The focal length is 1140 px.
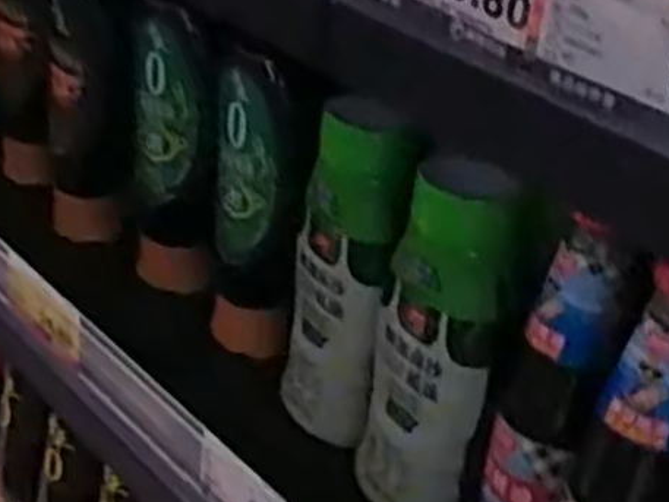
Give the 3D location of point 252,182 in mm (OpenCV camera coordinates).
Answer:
(-49, -41, 682)

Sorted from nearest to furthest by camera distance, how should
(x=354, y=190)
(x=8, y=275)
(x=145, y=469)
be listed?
(x=354, y=190), (x=145, y=469), (x=8, y=275)

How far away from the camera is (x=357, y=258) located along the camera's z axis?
622 millimetres

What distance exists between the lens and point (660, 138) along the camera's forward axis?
12.84 inches

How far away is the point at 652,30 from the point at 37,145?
0.625 metres

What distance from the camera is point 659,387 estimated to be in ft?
1.517

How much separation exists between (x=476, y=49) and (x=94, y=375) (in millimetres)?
395

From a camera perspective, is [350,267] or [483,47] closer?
[483,47]

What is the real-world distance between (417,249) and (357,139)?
0.240ft

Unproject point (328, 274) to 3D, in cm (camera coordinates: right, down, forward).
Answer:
(-0.3, 1.3, 62.9)

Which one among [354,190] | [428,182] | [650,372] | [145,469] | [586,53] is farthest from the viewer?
[145,469]

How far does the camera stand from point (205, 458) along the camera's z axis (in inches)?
23.97

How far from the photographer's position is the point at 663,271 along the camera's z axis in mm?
459

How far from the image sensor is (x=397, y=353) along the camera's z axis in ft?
1.915

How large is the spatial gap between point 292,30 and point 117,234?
0.409 metres

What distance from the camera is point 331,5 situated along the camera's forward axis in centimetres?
41.9

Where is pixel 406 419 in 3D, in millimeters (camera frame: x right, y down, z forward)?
(37, 87, 589)

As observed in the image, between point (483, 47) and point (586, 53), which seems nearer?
point (586, 53)

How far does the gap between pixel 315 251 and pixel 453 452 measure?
0.438ft

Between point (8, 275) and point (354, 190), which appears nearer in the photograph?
point (354, 190)

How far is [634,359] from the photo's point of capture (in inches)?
18.39

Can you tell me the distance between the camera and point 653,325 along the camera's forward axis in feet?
1.516

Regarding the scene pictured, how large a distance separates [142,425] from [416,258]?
203 mm
